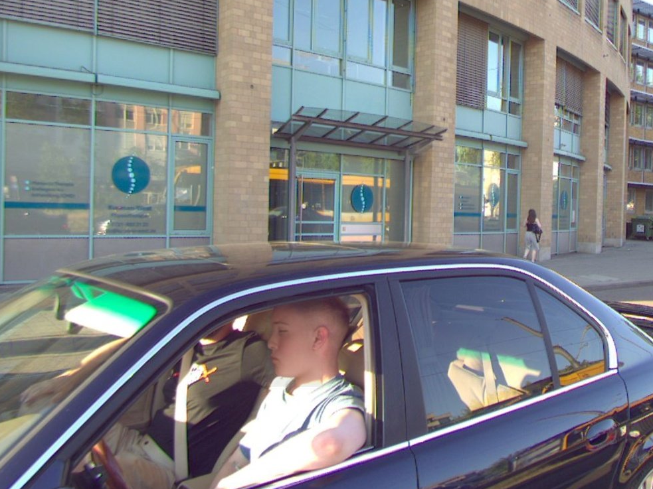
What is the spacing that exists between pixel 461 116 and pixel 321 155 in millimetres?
4517

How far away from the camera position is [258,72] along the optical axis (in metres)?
13.3

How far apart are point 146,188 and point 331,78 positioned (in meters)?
4.89

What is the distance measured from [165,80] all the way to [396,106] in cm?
589

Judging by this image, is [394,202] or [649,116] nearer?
[394,202]

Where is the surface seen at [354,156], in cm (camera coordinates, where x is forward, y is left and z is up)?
(1588, -70, 206)

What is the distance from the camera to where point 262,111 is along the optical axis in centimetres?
1340

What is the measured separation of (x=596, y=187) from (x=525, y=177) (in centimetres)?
553

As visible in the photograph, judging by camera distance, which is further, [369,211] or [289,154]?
[289,154]

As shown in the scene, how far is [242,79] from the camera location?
1317cm

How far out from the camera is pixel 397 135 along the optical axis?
642 inches

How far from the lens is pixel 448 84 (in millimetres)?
16486

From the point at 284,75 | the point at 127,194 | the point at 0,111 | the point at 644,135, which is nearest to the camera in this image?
the point at 0,111

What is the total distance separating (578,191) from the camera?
80.4ft

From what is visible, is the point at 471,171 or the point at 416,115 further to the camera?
the point at 471,171

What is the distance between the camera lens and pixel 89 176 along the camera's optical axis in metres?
12.6

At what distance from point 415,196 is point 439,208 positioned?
2.36ft

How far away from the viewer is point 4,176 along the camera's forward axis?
1199cm

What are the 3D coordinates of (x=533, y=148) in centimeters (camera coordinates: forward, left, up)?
(2015, -656, 292)

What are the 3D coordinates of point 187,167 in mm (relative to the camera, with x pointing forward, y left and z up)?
(13529, 2707, 1481)

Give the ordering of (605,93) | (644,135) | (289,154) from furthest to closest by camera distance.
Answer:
1. (644,135)
2. (605,93)
3. (289,154)

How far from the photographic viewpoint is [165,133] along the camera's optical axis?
1325 cm

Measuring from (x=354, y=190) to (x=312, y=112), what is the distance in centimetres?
208
